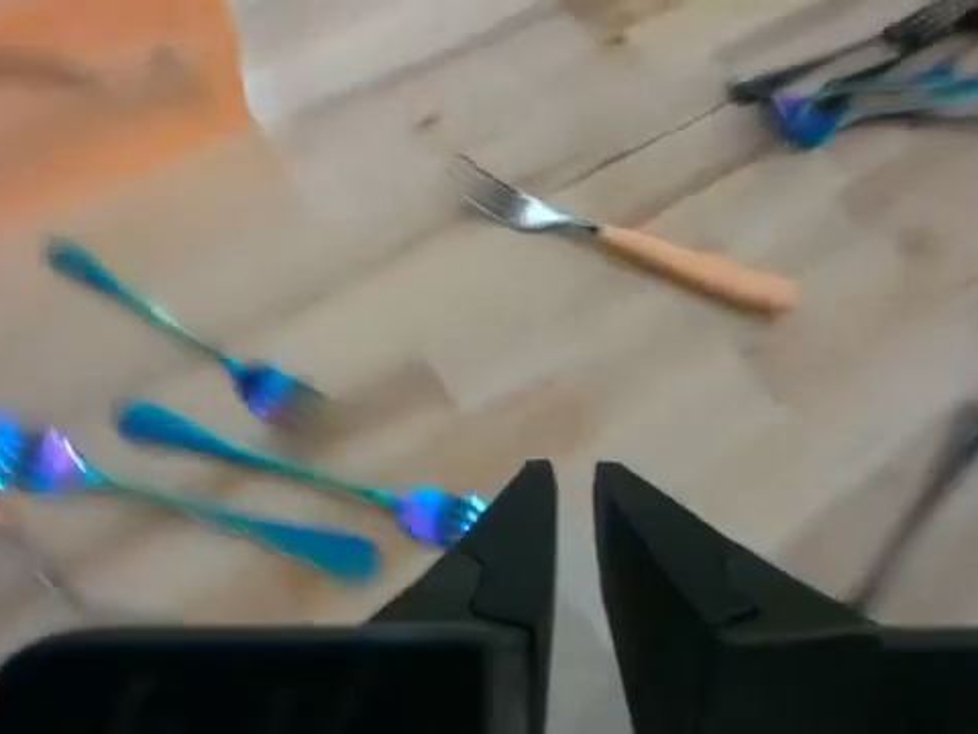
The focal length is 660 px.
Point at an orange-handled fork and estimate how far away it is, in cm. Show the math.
Pixel: (765, 292)
Endpoints: (463, 182), (793, 306)
Size in the image = sqrt((793 - 463)^2 + (306 - 182)^2) = 353 px
Physical size ≈ 19.6 cm
Distance = focal length * physical size / size in the image = 660 * 19.6 / 353 = 36.6 cm
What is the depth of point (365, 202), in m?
0.370
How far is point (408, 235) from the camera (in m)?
0.363
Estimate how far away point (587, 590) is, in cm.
29.3
